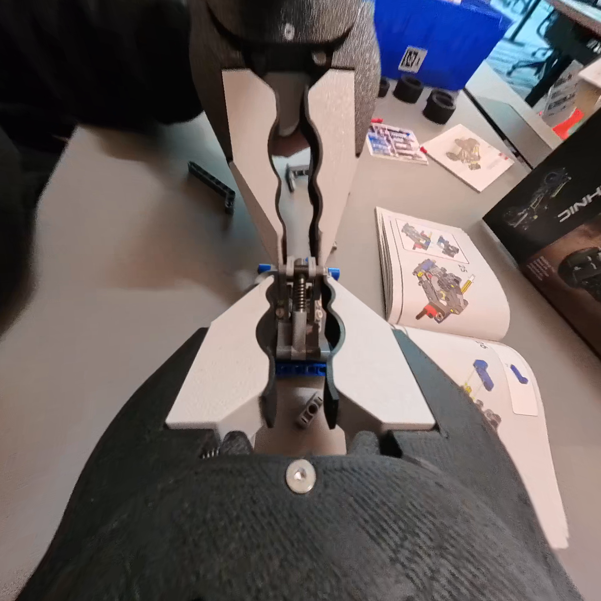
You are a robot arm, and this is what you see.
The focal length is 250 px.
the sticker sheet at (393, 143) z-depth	344 mm
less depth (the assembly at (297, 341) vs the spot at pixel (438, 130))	the assembly at (297, 341)
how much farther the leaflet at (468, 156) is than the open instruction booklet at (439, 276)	148 mm
